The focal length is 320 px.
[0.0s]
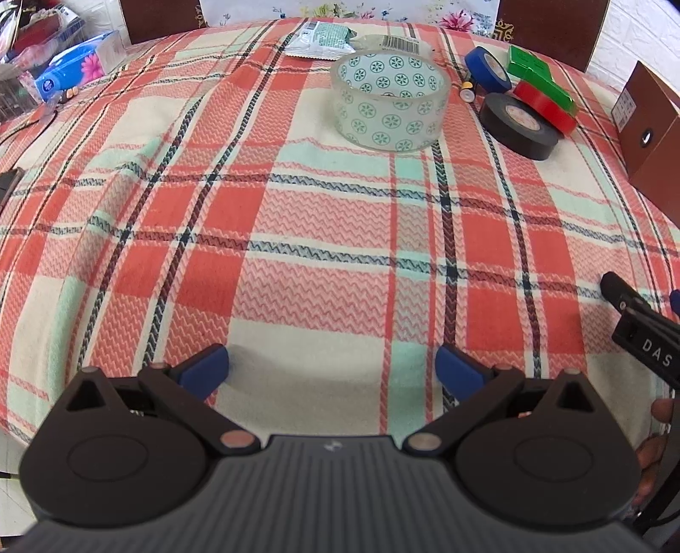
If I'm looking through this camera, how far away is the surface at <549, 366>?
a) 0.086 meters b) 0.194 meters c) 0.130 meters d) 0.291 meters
c
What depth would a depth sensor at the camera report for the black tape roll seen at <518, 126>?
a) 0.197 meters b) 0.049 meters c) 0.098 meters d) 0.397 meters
a
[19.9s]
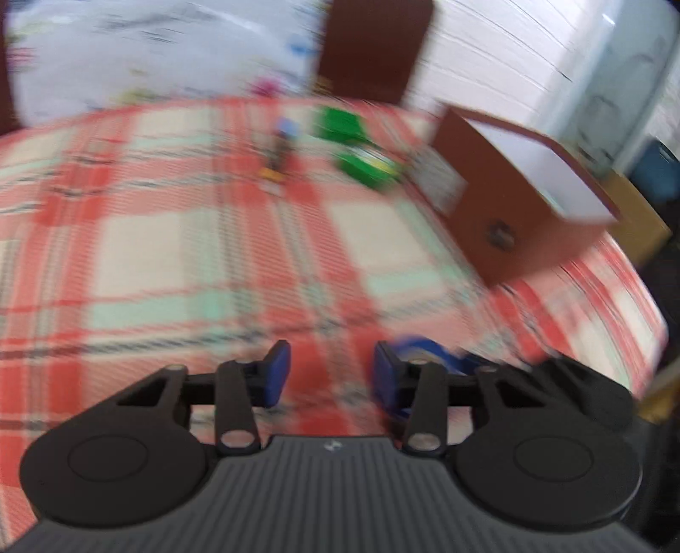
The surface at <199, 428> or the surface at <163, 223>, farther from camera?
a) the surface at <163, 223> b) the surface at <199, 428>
a
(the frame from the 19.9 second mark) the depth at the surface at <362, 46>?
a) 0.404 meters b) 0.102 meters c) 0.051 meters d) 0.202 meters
a
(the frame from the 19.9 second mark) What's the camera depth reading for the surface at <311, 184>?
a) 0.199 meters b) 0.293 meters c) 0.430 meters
b
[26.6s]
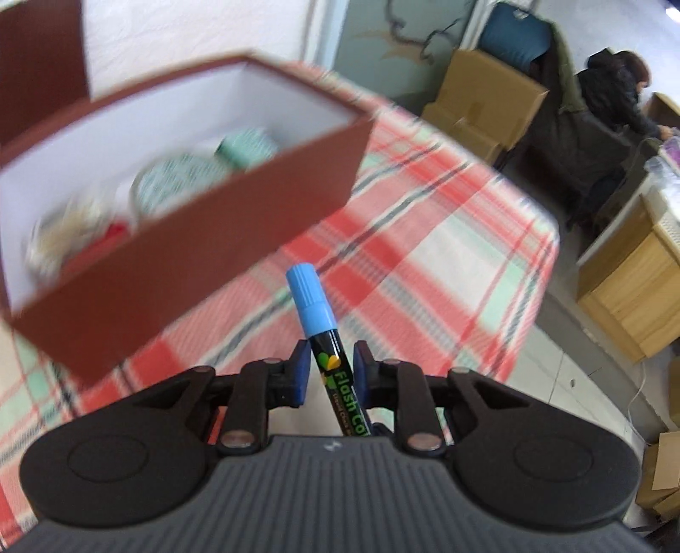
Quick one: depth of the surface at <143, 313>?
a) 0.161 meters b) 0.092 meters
a
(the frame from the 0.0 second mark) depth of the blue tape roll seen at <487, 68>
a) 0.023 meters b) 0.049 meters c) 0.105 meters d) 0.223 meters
d
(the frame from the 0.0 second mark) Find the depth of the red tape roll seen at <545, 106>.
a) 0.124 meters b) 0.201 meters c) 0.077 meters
b
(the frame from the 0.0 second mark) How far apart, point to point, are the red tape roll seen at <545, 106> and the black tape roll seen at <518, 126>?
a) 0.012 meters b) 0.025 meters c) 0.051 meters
c
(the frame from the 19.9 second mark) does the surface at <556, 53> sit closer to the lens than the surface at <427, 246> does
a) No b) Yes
a
